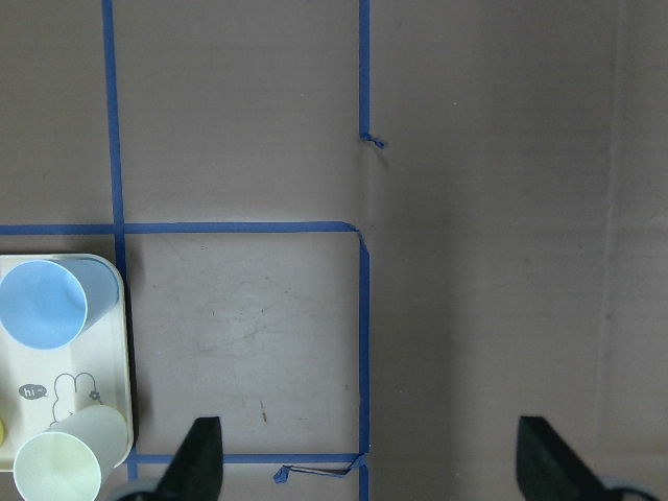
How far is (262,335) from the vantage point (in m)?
0.482

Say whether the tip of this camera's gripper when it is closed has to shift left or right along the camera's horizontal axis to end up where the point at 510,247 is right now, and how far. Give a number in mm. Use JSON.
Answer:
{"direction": "right", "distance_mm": 158}

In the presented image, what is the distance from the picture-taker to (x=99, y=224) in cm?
47.1

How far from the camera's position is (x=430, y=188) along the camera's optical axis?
0.466m

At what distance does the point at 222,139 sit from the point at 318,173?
0.097 meters

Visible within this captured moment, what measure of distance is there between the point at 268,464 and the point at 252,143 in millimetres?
325

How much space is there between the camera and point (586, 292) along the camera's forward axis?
0.479 metres

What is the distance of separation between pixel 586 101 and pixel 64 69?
0.493 metres

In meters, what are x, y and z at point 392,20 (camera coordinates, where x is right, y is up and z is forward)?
(0.052, 0.216, 0.450)

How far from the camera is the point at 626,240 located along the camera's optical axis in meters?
0.473

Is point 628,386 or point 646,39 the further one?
point 628,386

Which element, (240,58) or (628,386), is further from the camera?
(628,386)

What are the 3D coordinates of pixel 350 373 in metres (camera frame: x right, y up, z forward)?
(0.014, -0.121, 0.487)

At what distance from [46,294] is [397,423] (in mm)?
360

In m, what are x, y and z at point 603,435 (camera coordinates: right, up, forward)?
(0.274, -0.188, 0.496)

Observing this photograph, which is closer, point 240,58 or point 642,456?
point 240,58

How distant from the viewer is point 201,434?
0.131 meters

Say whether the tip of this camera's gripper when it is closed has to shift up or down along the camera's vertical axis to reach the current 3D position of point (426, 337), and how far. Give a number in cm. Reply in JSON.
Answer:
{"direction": "down", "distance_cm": 2.8}

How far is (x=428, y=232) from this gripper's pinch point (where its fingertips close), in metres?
0.330

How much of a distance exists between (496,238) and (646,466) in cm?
29.0

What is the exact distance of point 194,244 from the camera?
0.473 meters

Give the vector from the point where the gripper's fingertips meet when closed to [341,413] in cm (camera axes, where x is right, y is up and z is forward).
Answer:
(-0.7, -10.6, 33.1)

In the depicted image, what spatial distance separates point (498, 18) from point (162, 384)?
1.581 ft

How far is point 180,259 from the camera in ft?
1.556

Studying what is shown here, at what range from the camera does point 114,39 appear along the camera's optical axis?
451mm
